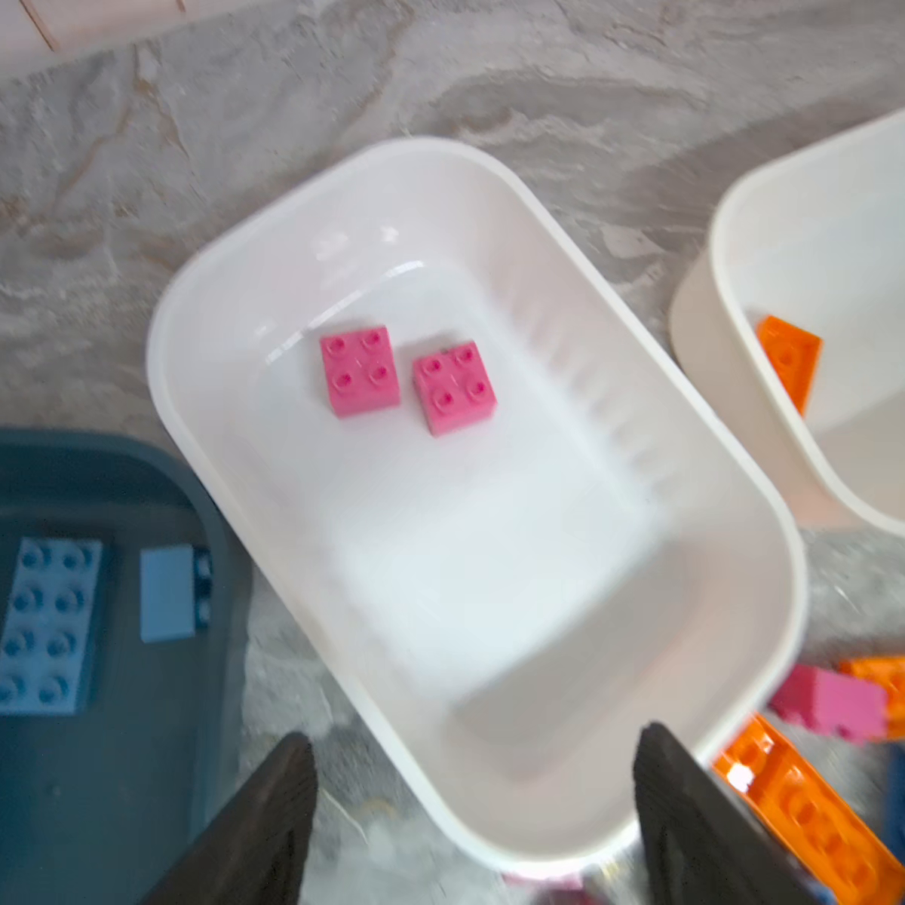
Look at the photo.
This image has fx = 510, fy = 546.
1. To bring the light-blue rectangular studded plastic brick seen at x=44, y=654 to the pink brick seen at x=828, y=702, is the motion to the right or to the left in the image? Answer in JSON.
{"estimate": "right"}
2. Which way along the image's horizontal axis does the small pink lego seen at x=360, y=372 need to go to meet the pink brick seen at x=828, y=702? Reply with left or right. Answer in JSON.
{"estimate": "right"}
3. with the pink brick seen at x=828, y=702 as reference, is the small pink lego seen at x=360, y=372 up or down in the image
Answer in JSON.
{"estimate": "up"}
